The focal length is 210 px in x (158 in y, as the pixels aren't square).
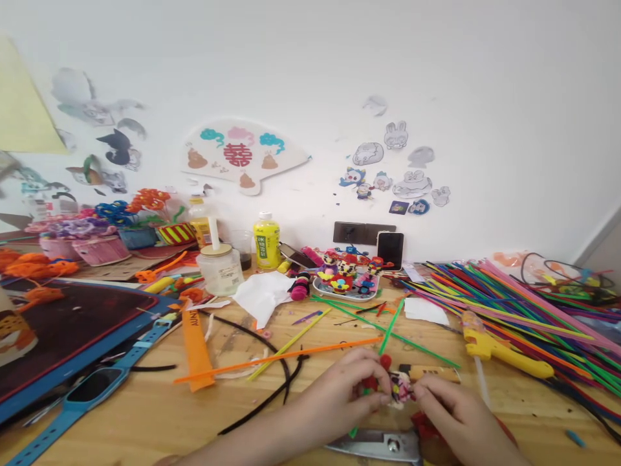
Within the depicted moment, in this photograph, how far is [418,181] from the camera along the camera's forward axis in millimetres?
473

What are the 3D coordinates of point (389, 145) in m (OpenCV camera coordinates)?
(0.180, -0.265, 0.446)

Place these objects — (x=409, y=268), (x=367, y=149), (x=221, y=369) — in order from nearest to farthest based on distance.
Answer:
(x=221, y=369)
(x=367, y=149)
(x=409, y=268)

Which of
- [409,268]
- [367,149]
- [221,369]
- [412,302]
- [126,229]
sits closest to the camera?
[221,369]

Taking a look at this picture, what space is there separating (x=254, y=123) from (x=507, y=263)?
2.624ft

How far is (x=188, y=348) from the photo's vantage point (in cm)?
33.5

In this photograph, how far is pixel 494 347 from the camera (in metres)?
0.29

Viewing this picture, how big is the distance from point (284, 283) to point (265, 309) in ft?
0.33

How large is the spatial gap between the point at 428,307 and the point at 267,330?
318mm

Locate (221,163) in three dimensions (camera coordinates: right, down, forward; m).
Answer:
(-0.215, -0.230, 0.548)

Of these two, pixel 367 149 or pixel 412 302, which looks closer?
pixel 412 302

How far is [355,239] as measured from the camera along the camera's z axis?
57.3cm

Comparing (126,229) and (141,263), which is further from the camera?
(126,229)

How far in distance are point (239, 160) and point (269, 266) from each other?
36.5 centimetres

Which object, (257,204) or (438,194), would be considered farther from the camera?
(257,204)

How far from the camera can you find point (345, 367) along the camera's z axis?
22.3 centimetres

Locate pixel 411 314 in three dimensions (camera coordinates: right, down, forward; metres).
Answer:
(0.201, 0.214, 0.384)

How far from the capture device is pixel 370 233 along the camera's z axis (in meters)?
0.55

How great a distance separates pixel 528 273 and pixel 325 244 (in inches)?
21.25

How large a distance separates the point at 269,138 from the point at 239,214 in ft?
0.91

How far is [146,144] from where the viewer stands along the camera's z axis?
0.57 m

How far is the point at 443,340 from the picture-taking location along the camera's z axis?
13.13 inches

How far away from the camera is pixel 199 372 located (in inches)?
11.81
